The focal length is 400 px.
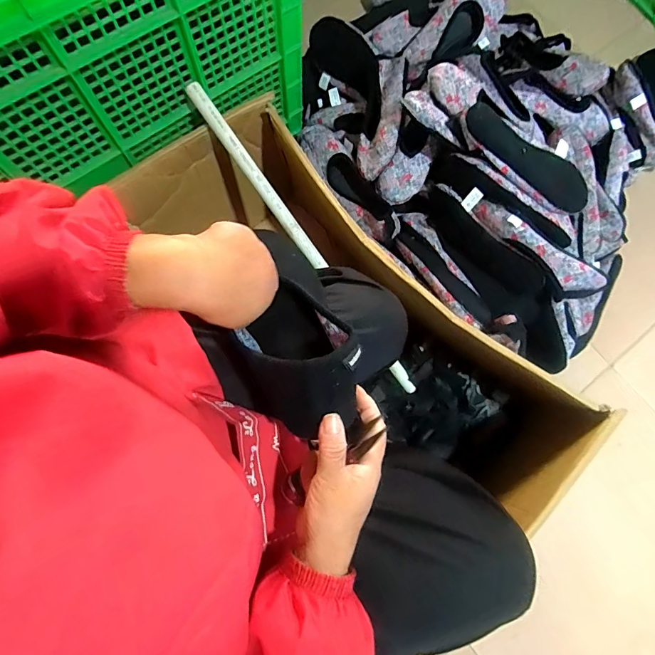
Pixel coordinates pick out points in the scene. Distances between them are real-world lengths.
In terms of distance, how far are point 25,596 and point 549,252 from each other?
2.421 feet

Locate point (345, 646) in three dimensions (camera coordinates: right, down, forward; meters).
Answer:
(0.014, 0.245, 0.308)

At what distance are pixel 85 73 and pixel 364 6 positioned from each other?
3.016ft

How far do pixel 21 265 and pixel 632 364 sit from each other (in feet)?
3.584

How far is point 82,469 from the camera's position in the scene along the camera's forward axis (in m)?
0.216

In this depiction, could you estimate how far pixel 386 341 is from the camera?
1.595 feet

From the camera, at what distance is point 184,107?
638mm

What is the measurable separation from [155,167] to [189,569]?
0.589m

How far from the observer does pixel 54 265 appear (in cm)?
28.0

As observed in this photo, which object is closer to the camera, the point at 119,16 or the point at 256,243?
the point at 256,243

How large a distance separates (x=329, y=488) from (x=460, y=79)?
2.227 feet

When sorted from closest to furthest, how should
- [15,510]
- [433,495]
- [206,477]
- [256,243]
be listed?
[15,510]
[206,477]
[256,243]
[433,495]

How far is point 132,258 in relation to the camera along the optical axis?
0.303 m

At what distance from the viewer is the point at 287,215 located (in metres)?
0.673

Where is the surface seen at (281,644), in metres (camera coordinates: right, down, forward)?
(-0.033, 0.231, 0.292)

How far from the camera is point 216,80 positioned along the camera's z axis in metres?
0.638

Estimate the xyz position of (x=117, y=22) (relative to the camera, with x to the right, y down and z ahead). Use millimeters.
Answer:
(-254, -369, 485)

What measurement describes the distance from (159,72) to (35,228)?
15.83 inches

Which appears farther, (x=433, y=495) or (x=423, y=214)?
(x=423, y=214)

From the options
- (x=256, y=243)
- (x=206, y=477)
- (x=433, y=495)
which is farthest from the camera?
(x=433, y=495)

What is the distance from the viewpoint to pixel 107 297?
30.0 cm

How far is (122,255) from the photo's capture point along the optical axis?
30.2cm

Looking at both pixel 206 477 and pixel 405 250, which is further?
pixel 405 250
